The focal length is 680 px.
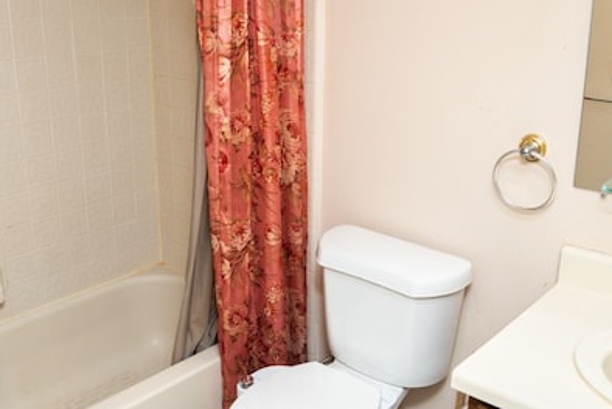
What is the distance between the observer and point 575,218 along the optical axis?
5.57ft

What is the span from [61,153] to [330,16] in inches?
42.5

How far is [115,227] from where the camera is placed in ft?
8.74

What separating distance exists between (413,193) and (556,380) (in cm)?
78

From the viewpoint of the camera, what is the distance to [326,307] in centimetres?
200

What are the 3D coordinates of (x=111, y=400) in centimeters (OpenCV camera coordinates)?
(-55, 55, 193)

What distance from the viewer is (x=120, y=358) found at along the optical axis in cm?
268

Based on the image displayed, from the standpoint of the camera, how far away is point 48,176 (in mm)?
2389

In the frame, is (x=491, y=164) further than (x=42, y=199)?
No

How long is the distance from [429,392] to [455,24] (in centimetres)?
109

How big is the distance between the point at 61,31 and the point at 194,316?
1076 millimetres

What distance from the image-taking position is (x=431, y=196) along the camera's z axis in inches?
77.0

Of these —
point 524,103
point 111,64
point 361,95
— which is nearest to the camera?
point 524,103

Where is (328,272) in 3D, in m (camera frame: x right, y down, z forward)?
(0.06, 0.20, 1.97)

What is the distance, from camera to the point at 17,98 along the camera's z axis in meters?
2.24

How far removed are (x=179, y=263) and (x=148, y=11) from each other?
39.6 inches

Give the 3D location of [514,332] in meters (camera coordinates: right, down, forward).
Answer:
(0.45, 0.27, 1.48)

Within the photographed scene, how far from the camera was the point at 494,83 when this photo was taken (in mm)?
1753

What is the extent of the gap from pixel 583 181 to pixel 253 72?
0.92m

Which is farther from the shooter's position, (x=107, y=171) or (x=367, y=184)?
(x=107, y=171)

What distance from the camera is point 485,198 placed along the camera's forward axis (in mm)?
1846

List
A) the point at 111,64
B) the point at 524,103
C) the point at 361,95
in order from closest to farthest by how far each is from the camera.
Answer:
the point at 524,103, the point at 361,95, the point at 111,64

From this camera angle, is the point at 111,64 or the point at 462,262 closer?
the point at 462,262
